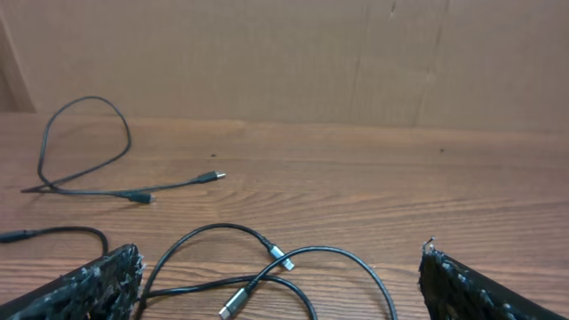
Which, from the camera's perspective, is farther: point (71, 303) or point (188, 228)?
point (188, 228)

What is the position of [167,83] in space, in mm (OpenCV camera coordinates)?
(-239, -157, 583)

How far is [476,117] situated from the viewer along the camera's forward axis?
2.064 ft

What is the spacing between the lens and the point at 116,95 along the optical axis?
0.593 m

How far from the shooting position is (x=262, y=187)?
416 mm

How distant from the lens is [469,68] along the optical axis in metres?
0.578

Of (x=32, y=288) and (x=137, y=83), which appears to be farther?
(x=137, y=83)

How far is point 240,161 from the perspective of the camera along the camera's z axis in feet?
1.557

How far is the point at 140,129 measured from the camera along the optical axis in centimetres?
56.2

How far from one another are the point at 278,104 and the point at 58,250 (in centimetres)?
43.6

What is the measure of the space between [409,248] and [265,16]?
0.452 meters

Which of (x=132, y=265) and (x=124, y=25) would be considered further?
(x=124, y=25)

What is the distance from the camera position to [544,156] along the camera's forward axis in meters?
0.539

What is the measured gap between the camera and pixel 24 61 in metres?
0.559

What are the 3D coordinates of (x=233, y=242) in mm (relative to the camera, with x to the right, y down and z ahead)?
(-58, 91, 322)

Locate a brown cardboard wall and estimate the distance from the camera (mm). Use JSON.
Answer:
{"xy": [266, 53], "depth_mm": 559}

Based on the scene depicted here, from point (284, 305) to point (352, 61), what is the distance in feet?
1.536

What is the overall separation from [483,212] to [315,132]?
31.1 centimetres
